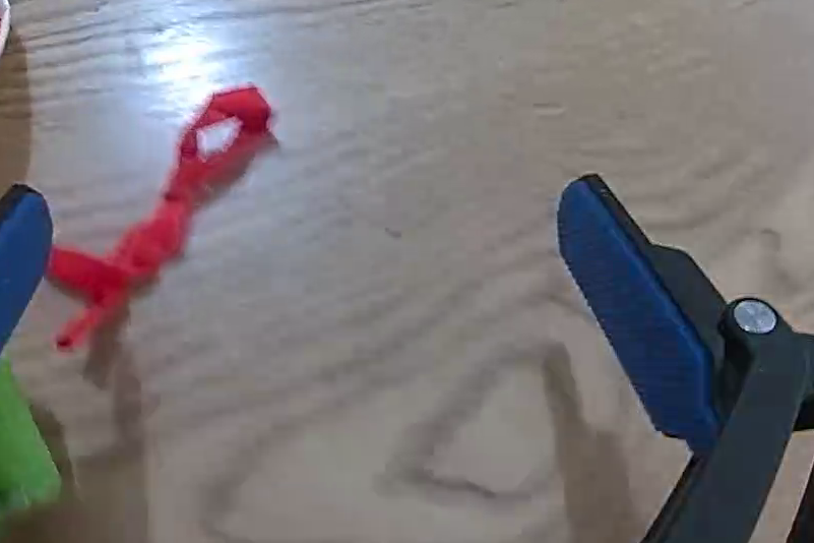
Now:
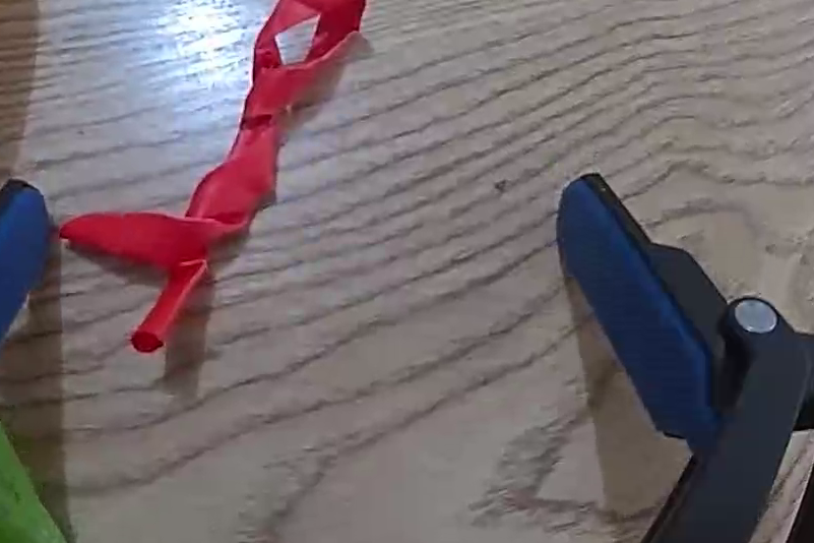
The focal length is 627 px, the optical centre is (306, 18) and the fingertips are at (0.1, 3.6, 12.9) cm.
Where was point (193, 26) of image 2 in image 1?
[152, 109]
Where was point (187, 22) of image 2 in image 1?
[147, 106]
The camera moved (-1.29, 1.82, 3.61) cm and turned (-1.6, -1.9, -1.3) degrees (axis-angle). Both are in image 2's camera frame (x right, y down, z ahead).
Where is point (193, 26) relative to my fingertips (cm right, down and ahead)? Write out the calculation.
Match in image 1: (152, 109)
Lens distortion: small
Corrected for the turn = (152, 109) rotated by (1.6, 1.9, 1.3) degrees = (173, 87)
Shift in y = 87 - 26 = 61 px
Pixels from centre = 87 - 18 = 69 px
Depth = (focal length · move down - pixels from centre · move ahead) / shift = (627 · 1.82 - 69 · 3.61) / 61 = (1141.14 - 249.09) / 61 = 892.05 / 61 = 14.6 cm
Right of the camera = (x - centre x) · depth / focal length = (193 - 306) · 14.6 / 627 = -2.6 cm
Down from the camera = (y - centre y) · depth / focal length = (26 - 18) · 14.6 / 627 = 0.2 cm
From the fingertips = (right, down, depth) - fingertips = (-2.6, 0.2, 14.6) - (0.1, 3.6, 12.9) = (-2.7, -3.4, 1.7) cm
Is that point where the fingertips would close? no
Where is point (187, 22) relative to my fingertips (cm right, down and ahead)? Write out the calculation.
Match in image 1: (147, 106)
Lens distortion: small
Corrected for the turn = (147, 106) rotated by (1.6, 1.9, 1.3) degrees = (168, 84)
Shift in y = 84 - 22 = 62 px
Pixels from centre = 84 - 18 = 66 px
Depth = (focal length · move down - pixels from centre · move ahead) / shift = (627 · 1.82 - 66 · 3.61) / 62 = (1141.14 - 238.26) / 62 = 902.88 / 62 = 14.6 cm
Right of the camera = (x - centre x) · depth / focal length = (187 - 306) · 14.6 / 627 = -2.8 cm
Down from the camera = (y - centre y) · depth / focal length = (22 - 18) · 14.6 / 627 = 0.1 cm
From the fingertips = (right, down, depth) - fingertips = (-2.8, 0.1, 14.6) - (0.1, 3.6, 12.9) = (-2.9, -3.5, 1.7) cm
Is that point where the fingertips would close? no
